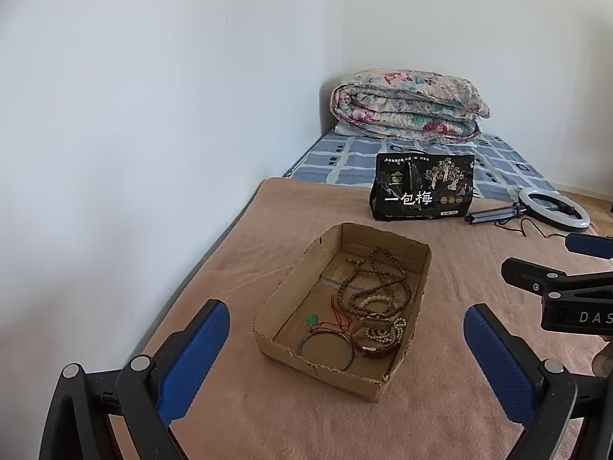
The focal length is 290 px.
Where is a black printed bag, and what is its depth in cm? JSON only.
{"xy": [421, 192], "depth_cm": 60.7}
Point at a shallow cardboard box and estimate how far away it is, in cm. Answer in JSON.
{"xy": [292, 292], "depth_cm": 38.6}
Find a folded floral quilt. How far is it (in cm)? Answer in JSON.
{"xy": [407, 104], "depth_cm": 119.2}
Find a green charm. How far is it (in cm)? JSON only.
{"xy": [312, 319], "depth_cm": 37.5}
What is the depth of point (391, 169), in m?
0.582
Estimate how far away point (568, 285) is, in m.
0.122
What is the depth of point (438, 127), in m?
1.216
